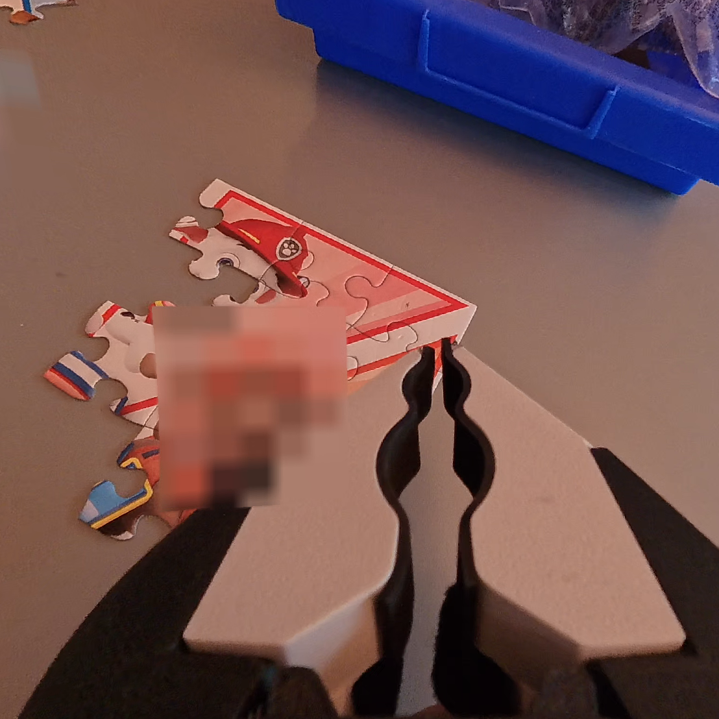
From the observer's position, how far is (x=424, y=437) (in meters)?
0.181

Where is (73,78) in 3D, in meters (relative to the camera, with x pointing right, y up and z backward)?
(-0.116, 0.116, -0.251)

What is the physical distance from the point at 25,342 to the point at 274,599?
0.164 metres

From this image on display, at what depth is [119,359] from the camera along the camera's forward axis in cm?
19.2

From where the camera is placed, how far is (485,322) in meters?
0.203

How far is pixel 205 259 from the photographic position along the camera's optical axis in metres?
0.212

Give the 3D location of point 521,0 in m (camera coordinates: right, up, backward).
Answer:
(0.072, 0.153, -0.230)

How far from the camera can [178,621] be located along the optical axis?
6.7cm

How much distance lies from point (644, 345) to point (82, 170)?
0.233 m

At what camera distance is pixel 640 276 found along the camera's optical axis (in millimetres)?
215

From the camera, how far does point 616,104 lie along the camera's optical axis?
19.7 centimetres

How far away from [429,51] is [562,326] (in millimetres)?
121

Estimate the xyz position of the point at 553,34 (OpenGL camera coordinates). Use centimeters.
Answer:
(7.6, 12.3, -20.1)

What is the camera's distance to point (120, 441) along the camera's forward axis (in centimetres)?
18.0

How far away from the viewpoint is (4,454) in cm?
17.7
